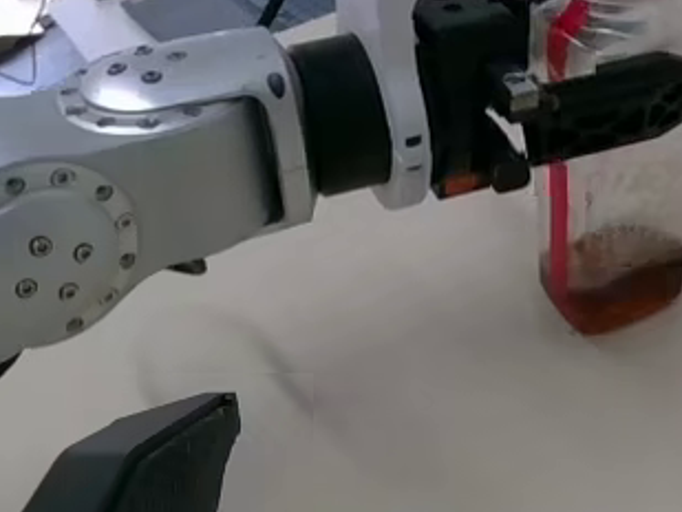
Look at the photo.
Looking at this photo, would you say the point at x=206, y=312 is nearer to the camera than the point at x=71, y=246? Answer yes or no. no
From the camera, how far is the point at x=433, y=336? 14.6 inches
Depth-wise, which is further back, the point at x=343, y=129 or the point at x=488, y=307? the point at x=488, y=307
